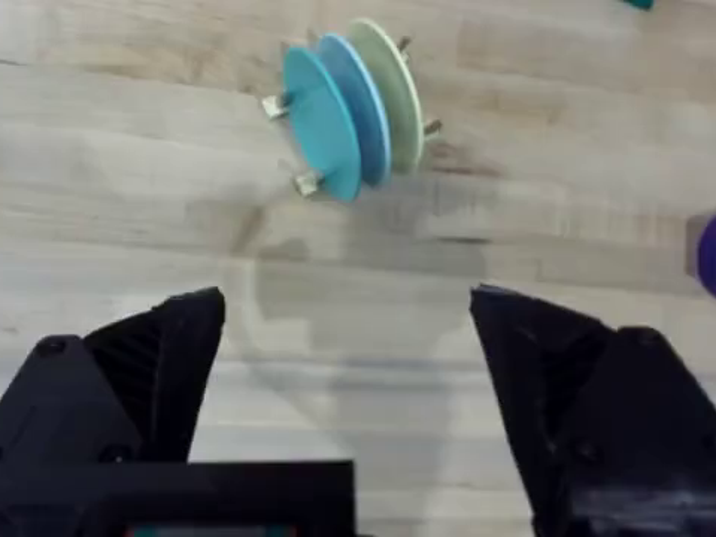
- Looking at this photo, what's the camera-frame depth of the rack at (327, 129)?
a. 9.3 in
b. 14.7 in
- b
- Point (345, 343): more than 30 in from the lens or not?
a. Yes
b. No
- b
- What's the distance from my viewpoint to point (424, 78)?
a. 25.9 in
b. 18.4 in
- b
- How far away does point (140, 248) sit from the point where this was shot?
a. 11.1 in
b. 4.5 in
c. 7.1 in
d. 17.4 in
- d
